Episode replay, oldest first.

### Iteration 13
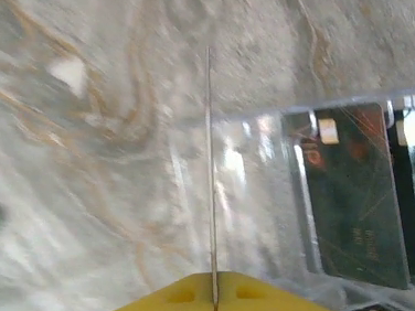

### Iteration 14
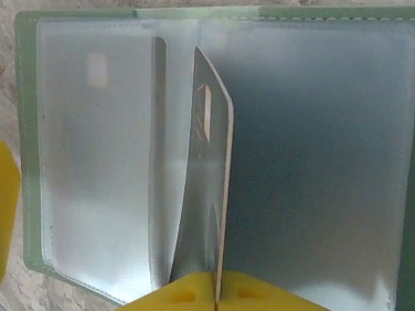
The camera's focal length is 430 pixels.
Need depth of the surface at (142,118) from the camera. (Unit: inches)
Around 5.6 inches.
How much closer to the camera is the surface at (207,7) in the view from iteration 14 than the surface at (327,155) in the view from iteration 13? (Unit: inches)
3.2 inches.
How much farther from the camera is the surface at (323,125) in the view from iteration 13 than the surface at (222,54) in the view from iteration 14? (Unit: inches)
3.2 inches.
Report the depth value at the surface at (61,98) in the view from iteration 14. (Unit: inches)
Around 6.6 inches.
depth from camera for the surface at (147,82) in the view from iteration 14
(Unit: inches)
Around 5.4 inches.
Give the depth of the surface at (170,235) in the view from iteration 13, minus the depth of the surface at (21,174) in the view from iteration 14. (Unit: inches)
2.7 inches.
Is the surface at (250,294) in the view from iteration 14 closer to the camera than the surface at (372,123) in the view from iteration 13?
Yes.
